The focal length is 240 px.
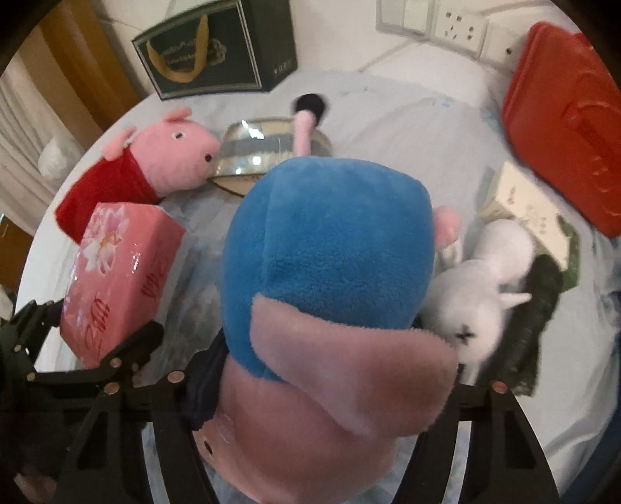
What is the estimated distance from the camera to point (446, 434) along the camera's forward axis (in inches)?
1.84

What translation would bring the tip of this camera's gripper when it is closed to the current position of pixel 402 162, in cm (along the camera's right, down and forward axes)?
(11.1, -15.5, 11.6)

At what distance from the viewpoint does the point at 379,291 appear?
6.9cm

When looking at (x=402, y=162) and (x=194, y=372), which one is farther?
(x=402, y=162)

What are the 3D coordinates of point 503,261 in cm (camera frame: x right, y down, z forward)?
(15.9, -0.1, 14.3)

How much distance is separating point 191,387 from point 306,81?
458 millimetres

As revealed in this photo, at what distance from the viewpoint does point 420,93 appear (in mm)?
298

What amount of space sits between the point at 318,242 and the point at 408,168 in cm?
23.0

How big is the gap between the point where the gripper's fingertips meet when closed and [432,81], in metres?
0.44

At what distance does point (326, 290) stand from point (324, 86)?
16.10 inches

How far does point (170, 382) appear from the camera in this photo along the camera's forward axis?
0.07 meters

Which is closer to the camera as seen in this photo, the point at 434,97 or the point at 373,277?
the point at 373,277

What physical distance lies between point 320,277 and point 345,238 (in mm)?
13

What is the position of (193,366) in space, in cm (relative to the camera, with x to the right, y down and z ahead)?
(-4.4, 4.0, 7.8)

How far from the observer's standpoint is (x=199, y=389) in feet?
0.22

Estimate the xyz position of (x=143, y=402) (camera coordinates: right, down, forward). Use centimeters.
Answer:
(-6.1, 5.2, 6.2)

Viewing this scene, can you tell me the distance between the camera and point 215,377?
76 millimetres

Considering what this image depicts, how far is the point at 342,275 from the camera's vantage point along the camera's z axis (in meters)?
0.07

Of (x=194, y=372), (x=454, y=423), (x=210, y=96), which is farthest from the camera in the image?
(x=210, y=96)

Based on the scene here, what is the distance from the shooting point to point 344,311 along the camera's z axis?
6.9cm

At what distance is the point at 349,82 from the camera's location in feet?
1.04

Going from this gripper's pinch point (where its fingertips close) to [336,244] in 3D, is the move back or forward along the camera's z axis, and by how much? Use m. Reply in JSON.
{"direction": "back", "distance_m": 0.062}

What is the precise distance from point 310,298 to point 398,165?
0.786 feet

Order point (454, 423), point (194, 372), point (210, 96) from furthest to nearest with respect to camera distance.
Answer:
point (210, 96), point (194, 372), point (454, 423)

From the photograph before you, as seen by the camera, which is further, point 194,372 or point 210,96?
point 210,96

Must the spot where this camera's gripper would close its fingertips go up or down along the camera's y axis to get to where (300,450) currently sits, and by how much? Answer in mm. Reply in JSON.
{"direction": "down", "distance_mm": 21}
